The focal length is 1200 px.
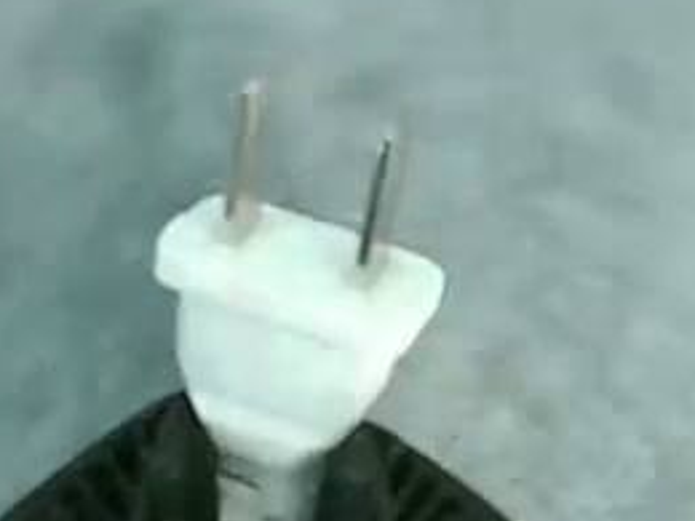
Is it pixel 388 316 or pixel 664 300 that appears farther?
pixel 664 300

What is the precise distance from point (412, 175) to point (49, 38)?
0.041 meters

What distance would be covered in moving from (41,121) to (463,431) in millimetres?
58

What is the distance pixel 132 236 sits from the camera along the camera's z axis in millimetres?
132

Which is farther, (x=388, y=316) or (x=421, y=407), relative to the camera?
(x=421, y=407)

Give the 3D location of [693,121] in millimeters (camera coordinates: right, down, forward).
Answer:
(36, -14, 124)

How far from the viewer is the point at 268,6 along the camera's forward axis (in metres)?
0.124

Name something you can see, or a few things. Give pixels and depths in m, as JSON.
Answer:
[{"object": "white two-prong plug", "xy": [292, 297], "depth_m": 0.104}]

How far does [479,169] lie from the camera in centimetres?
12.7

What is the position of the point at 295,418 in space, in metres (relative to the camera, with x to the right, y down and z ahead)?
(-0.005, 0.015, 0.114)

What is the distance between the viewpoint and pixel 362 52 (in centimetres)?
12.5

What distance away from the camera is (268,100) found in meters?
0.127

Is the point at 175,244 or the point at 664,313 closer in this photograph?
the point at 175,244

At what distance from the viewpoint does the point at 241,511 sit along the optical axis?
0.407ft

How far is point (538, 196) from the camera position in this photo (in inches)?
5.02

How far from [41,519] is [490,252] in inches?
2.13

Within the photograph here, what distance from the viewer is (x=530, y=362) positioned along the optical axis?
5.24 inches
